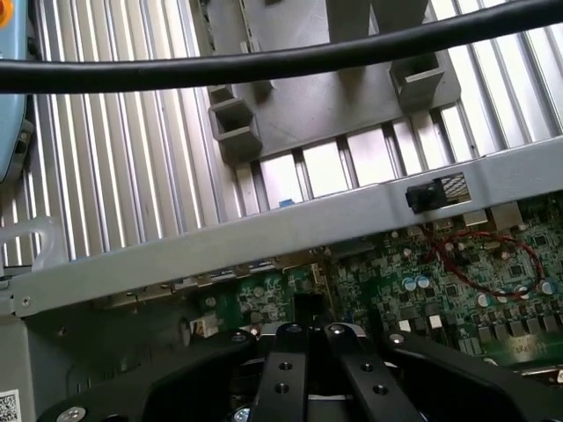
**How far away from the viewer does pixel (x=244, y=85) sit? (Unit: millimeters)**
312 millimeters

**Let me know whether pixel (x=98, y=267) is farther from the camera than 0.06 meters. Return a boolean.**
True

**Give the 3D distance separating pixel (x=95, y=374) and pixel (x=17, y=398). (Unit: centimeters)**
3.7 centimeters

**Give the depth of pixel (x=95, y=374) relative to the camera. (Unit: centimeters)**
17.5 centimeters

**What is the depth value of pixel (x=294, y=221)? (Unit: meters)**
0.123 meters

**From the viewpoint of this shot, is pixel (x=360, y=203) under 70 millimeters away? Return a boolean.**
False

